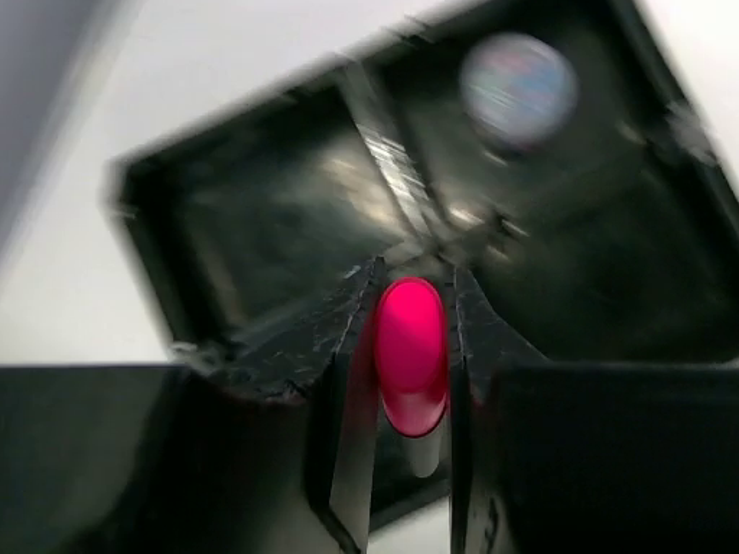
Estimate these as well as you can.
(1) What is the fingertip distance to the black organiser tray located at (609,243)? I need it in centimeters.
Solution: 25.2
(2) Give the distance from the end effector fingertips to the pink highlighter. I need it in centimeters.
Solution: 4.6
